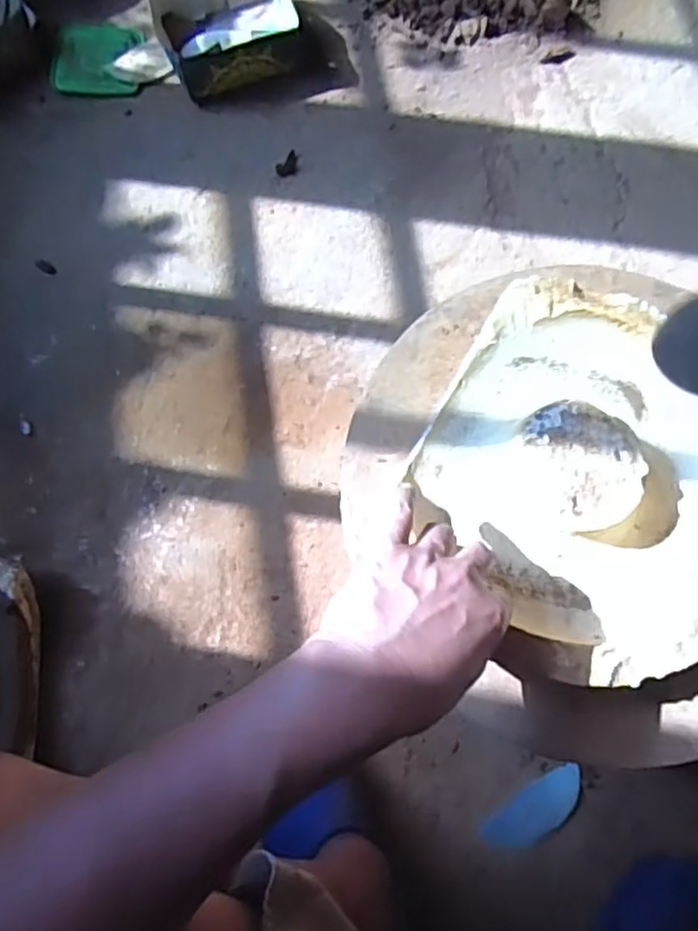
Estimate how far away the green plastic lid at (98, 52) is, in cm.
102.3
